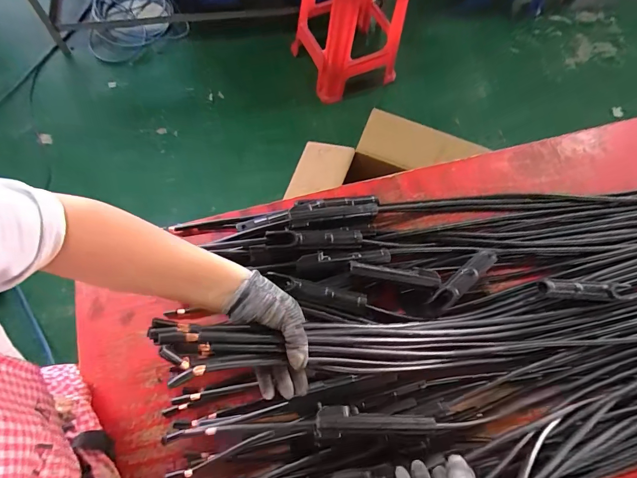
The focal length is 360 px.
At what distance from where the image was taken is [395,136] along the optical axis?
1.09m

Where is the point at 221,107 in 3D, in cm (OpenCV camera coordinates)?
(-42.6, -57.6, 156.5)

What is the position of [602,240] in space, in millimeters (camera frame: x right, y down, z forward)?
(505, 2, 658)

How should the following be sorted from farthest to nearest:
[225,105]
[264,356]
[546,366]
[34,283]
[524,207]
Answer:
[225,105] → [34,283] → [524,207] → [546,366] → [264,356]

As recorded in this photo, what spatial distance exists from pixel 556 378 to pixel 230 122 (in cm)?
143.7

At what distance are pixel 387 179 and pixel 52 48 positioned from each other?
6.384ft

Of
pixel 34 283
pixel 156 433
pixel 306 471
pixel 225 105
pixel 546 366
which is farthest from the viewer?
pixel 225 105

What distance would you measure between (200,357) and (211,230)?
31.5 cm

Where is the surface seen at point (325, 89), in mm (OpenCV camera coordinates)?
(26, -609, 1472)

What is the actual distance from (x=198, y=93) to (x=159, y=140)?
0.893 ft

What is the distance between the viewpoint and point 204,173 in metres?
1.58

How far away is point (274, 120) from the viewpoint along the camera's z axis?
62.26 inches

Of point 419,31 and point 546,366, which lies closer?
point 546,366

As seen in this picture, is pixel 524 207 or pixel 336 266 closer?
pixel 336 266

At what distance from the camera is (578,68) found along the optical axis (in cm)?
164.1

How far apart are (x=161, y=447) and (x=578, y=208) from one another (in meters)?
0.81

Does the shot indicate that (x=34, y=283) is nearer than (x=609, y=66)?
Yes

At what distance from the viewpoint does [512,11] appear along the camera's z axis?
1.70 m

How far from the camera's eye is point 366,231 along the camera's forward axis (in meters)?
0.61

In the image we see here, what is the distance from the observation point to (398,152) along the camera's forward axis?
110.5 centimetres

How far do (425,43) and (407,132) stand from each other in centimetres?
79.8

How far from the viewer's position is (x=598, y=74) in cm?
164.6

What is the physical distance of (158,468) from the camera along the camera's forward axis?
0.51m
